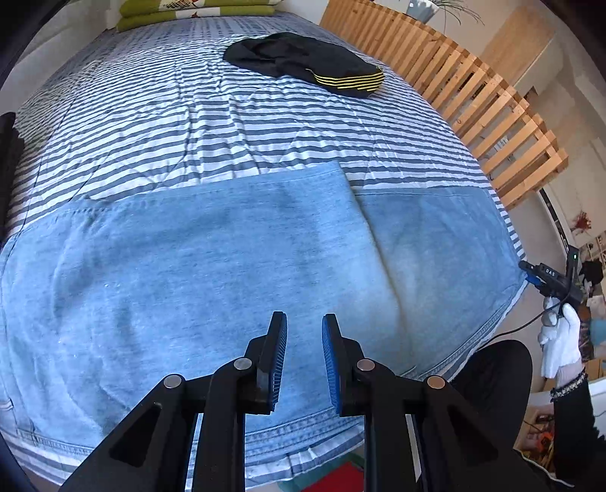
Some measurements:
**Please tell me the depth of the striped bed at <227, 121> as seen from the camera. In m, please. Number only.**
0.275

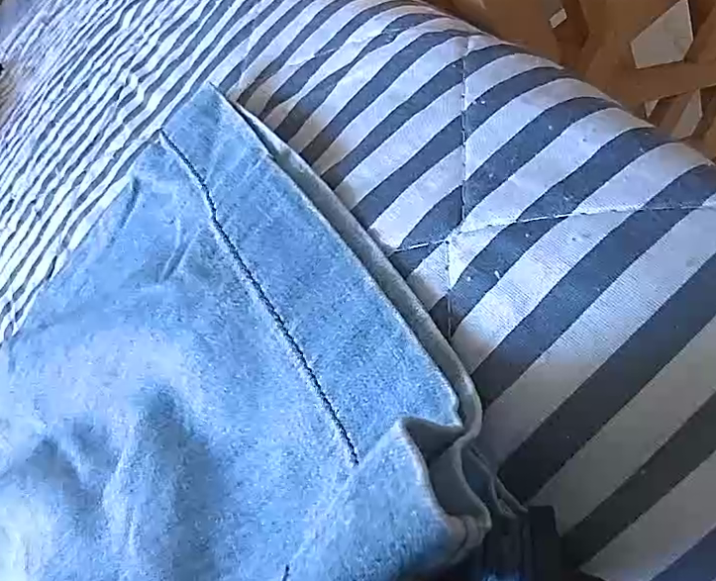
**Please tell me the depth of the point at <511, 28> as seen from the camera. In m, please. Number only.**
0.240

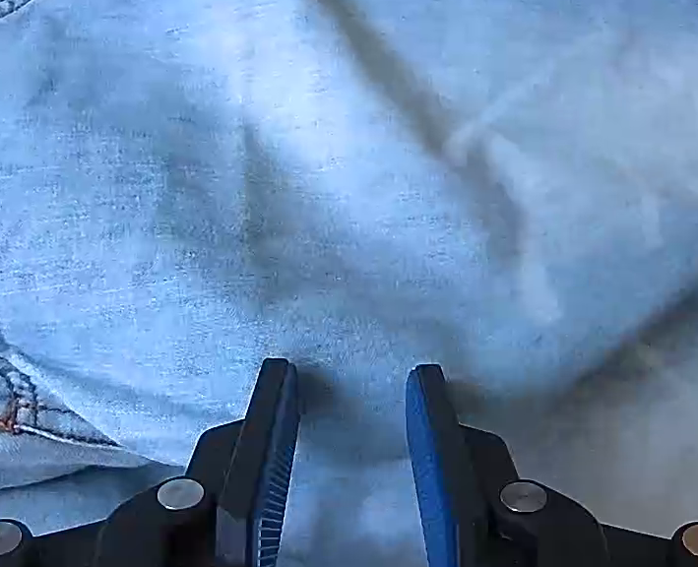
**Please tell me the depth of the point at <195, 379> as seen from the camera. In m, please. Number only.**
0.147

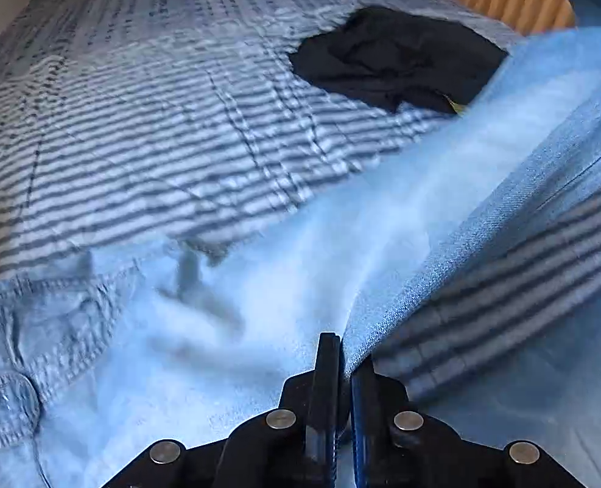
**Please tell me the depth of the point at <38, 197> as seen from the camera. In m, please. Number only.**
0.346

